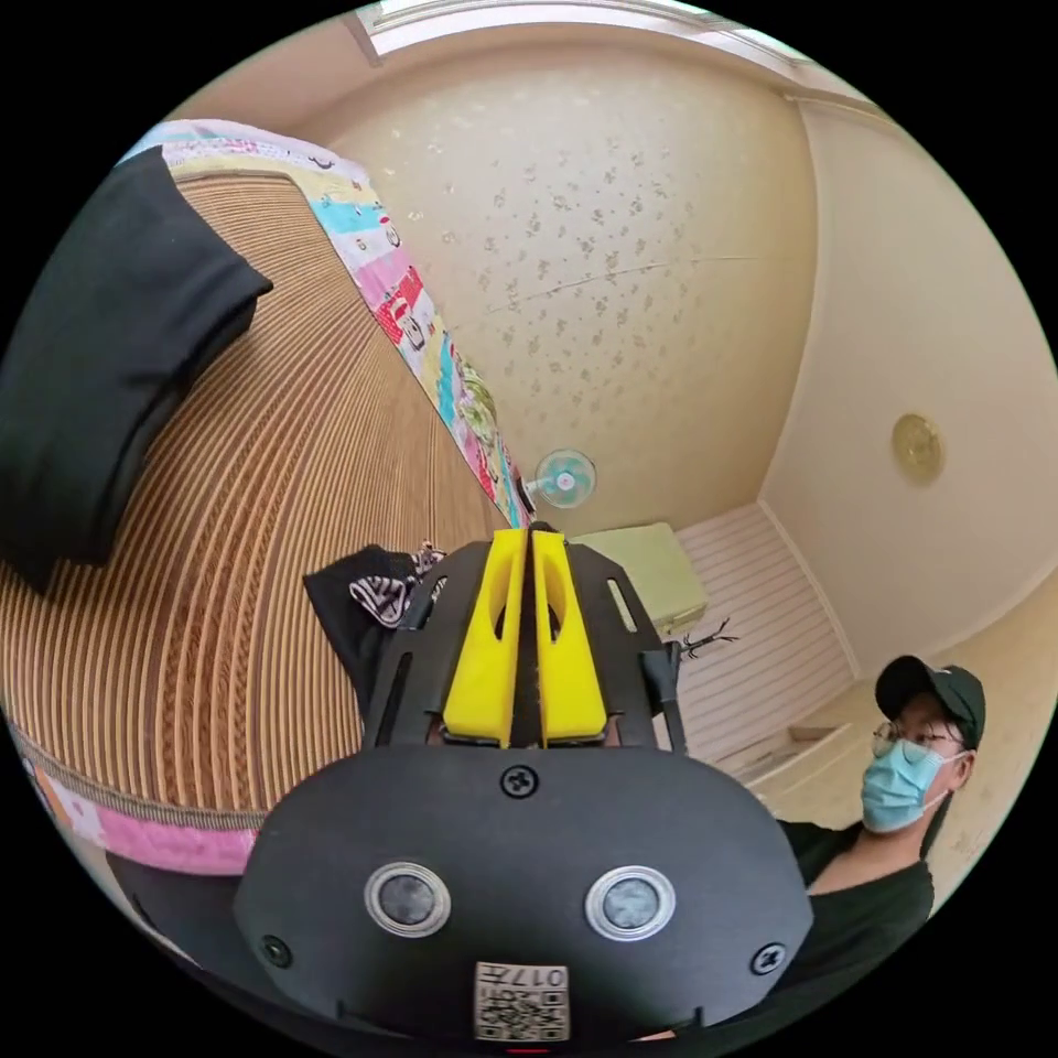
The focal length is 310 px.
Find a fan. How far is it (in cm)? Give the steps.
Position in the image: (563, 479)
Endpoints: (539, 464), (588, 496)
Size in pixels = sqrt((588 - 539)**2 + (496 - 464)**2) = 59 px
Physical size ~ 38.9 cm
Depth = focal length * physical size / size in pixels = 310 * 38.9 / 59 = 204.4 cm
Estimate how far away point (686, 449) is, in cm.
245.9
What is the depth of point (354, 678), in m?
0.289
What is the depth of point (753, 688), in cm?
249.2
